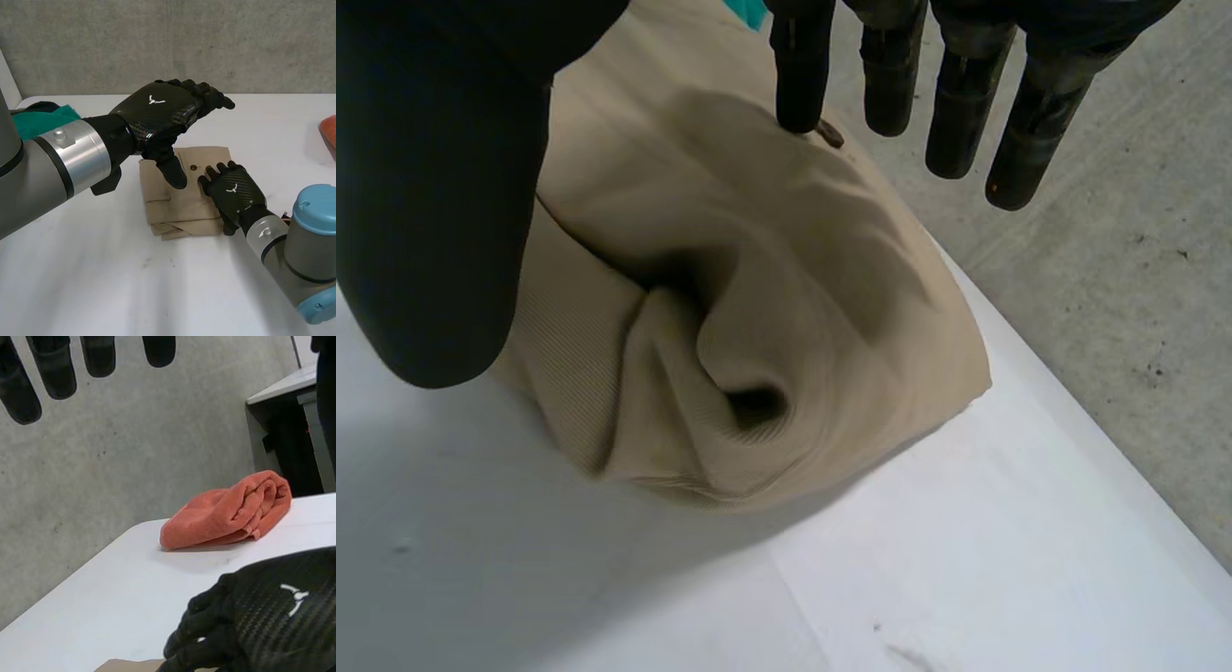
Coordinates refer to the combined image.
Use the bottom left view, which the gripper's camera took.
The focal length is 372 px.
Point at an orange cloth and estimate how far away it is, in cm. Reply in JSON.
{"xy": [230, 512], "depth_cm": 61.4}
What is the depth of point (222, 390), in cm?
156.3
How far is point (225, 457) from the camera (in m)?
1.50
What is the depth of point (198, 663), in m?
0.24
